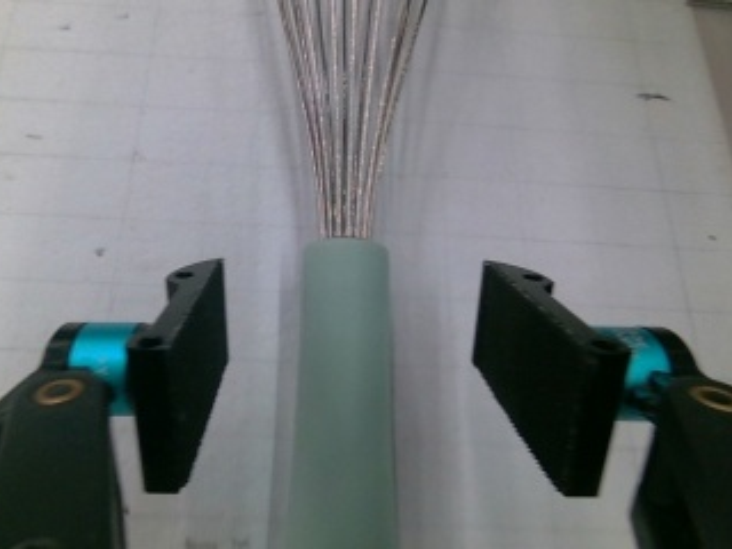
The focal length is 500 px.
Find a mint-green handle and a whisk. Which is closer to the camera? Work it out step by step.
Mint-green handle: pixel (341, 508), depth ≈ 10.3 cm
Whisk: pixel (348, 35), depth ≈ 16.3 cm
Depths: 10.3 < 16.3
Answer: mint-green handle
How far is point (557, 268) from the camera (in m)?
0.147
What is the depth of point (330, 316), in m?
0.112
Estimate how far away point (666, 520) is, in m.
0.061
